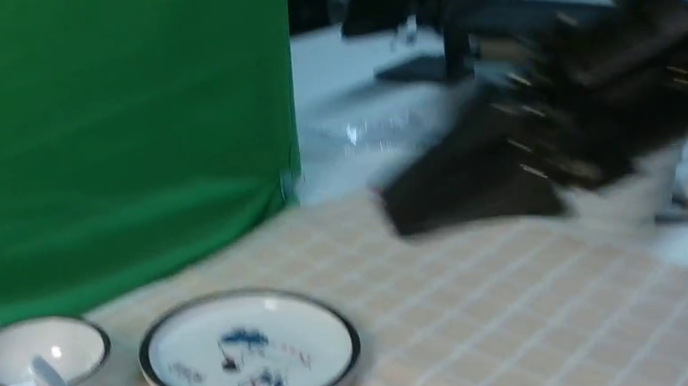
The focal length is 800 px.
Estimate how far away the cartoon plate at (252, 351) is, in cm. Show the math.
Actual size ≈ 18.5 cm
Opposite edges: (140, 354), (360, 354)
Apparent size = 360 - 140 = 220 px
Depth = focal length × actual size / apparent size = 800 × 18.5 / 220 = 67.3 cm
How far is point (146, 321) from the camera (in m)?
0.779
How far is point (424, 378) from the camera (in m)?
0.677
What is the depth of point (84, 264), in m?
0.792
